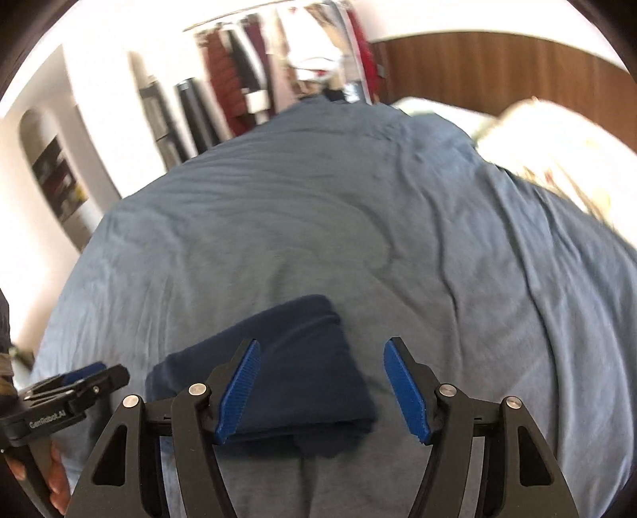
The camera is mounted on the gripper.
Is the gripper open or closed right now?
It's open, with a clear gap between the blue pads.
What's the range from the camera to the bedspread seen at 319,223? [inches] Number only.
17
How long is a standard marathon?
A marathon is about 42.2 km, or 26.2 miles.
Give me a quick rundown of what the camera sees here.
It's a bedroom seen through a wide-angle lens, with a bed under a gray-blue cover and a folded navy cloth item lying on it. Clothes hang on a rack at the back, next to a curved wood headboard and pale bedding. Black gripper fingers with blue pads reach in from the bottom, and part of a hand shows at the lower left.
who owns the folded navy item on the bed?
Can't tell who owns it from a photo.
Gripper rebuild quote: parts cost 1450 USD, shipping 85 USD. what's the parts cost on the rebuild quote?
1450 USD
